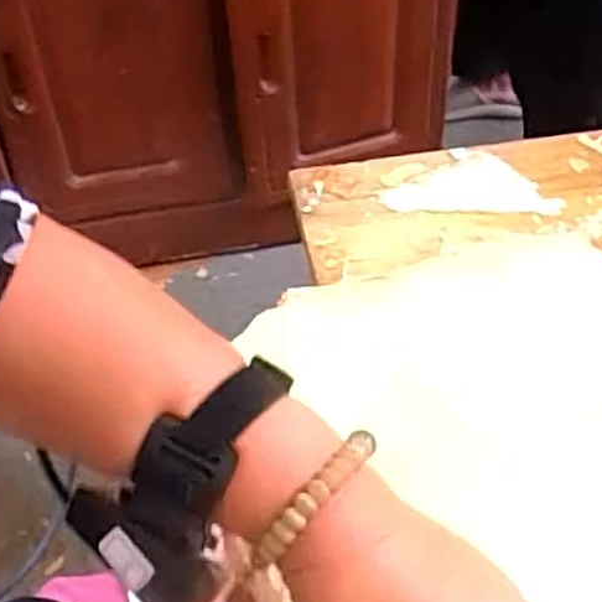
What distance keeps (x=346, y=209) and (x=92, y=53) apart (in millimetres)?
541

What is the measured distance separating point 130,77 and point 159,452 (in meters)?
0.879

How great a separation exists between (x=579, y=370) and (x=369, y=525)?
22.1 cm

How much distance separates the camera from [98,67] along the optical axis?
43.64 inches

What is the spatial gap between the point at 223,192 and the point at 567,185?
0.634 meters

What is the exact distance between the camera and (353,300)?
0.569 metres

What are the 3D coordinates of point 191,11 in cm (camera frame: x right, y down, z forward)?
(-14.0, -36.7, 106.3)

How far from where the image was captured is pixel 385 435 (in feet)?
1.615

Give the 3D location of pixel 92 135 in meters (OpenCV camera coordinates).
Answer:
(-0.297, -0.235, 1.185)

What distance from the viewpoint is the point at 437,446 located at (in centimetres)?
48.5

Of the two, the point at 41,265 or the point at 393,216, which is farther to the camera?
the point at 393,216

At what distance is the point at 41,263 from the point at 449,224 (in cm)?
42.7

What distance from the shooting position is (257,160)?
1242 millimetres

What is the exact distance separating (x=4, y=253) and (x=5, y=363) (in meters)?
0.043

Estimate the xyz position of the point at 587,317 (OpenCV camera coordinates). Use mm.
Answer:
(164, 8, 522)

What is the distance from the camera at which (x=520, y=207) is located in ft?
2.377

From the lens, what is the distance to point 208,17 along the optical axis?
107.7 centimetres

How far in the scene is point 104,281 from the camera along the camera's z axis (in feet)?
1.155

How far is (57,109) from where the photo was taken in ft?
3.778

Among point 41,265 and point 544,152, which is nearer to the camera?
point 41,265
